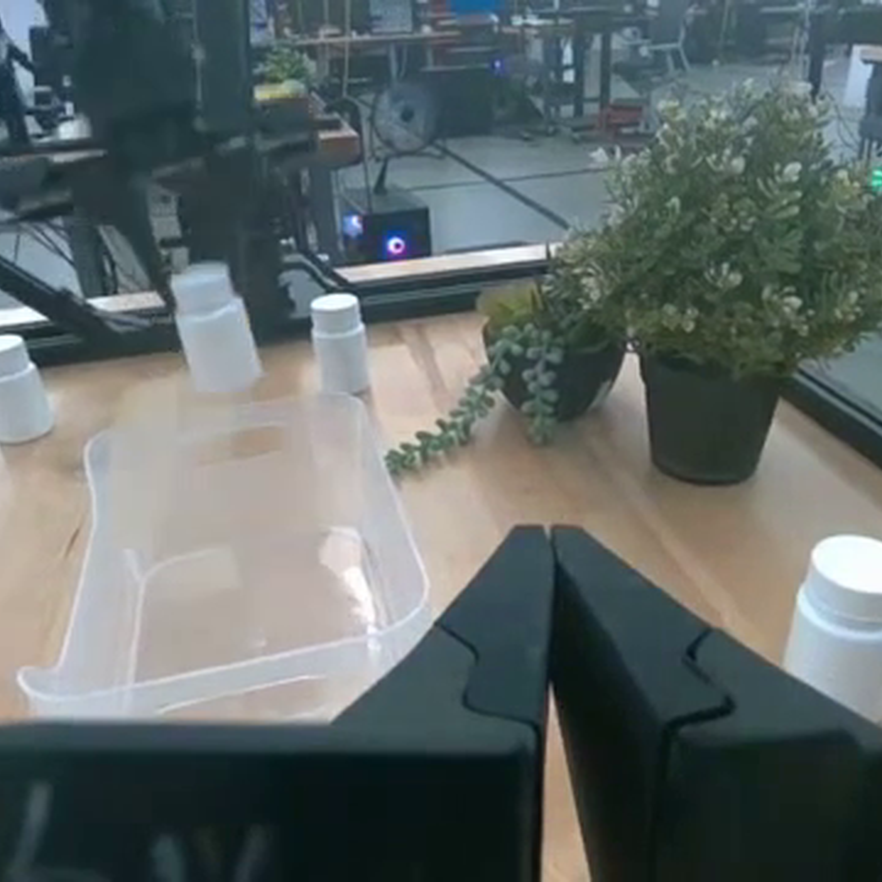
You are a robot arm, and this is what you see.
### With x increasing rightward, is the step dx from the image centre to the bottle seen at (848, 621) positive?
yes

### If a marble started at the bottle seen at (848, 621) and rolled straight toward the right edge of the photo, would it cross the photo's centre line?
no

